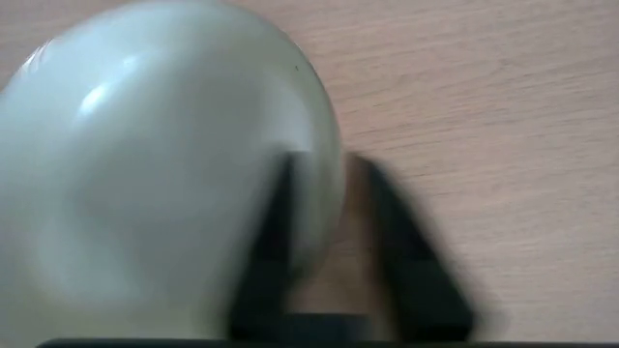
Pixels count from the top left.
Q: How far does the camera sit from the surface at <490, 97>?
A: 15.2 cm.
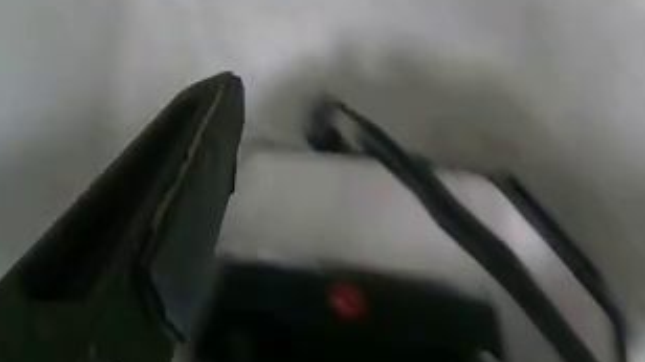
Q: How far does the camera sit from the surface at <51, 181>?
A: 98.3 cm.
